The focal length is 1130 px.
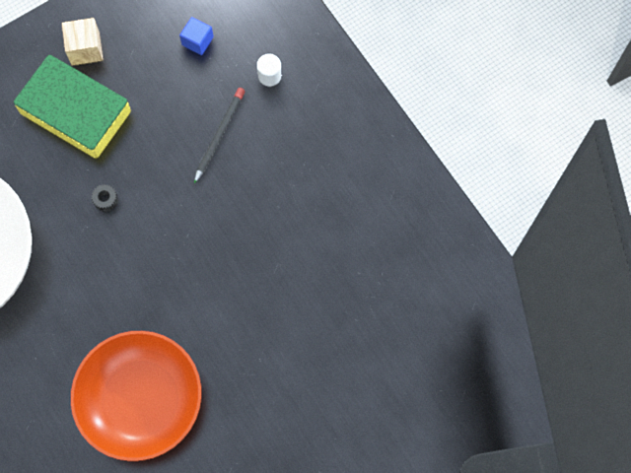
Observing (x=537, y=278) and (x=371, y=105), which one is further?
(x=371, y=105)

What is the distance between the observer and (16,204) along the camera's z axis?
126.7 cm

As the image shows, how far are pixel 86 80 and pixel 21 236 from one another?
199mm

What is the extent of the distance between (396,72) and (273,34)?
898mm

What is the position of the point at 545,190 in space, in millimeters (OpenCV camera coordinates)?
(441, -88, 2171)

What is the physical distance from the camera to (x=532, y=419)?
123.9cm

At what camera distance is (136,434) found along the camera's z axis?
1.228 metres

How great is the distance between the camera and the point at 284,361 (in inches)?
49.47

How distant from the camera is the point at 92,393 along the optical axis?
123.3 cm

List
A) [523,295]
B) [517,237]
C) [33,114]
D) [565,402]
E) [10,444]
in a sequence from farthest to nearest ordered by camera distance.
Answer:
[517,237] > [33,114] > [10,444] > [523,295] > [565,402]

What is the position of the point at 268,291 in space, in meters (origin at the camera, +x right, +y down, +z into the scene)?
(-0.053, 0.062, 1.280)

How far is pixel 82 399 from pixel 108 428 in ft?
0.139

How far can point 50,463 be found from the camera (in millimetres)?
1223

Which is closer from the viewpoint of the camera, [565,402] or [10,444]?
[565,402]

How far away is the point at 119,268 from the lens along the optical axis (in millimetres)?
1287

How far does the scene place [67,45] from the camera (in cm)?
132.7

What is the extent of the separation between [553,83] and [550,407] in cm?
126.0
